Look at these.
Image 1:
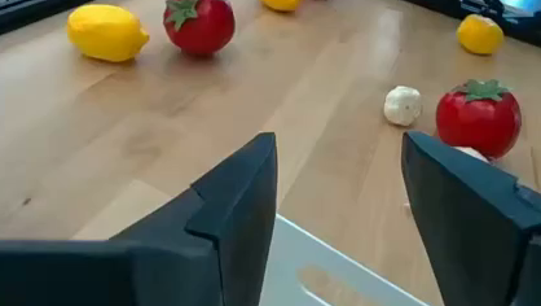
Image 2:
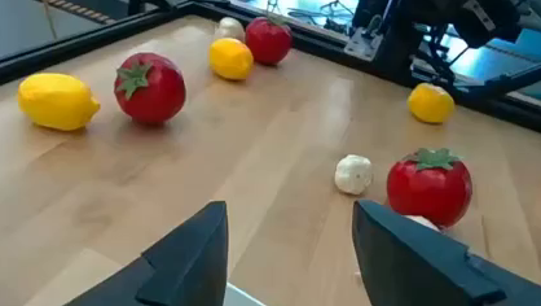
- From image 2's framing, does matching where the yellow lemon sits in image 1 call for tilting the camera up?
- no
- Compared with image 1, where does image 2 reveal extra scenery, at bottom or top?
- top
